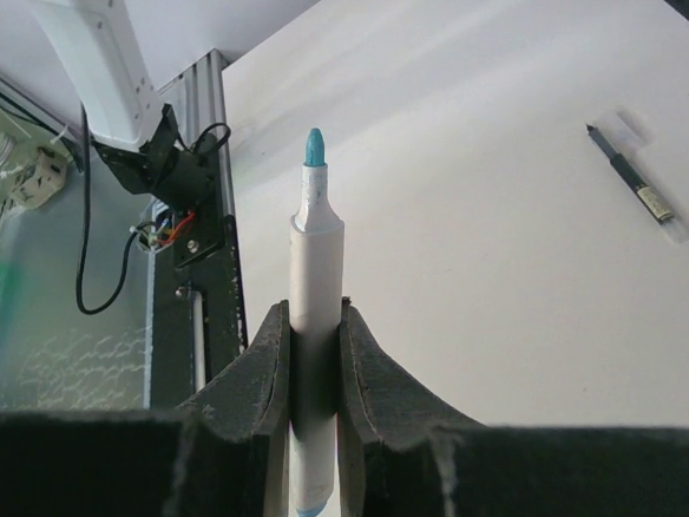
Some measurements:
The vector from the surface at (506, 230) to the surface at (570, 256) has a length of 52 mm.
The depth gap between the surface at (621, 361) and the farther surface at (480, 218) is 97 mm.
Out of the surface at (570, 256) and the surface at (47, 329), closest to the camera is the surface at (570, 256).
The surface at (463, 204) appears at a camera distance of 430 mm.
Of the surface at (506, 230) and the surface at (32, 162), the one in front from the camera's view is the surface at (506, 230).
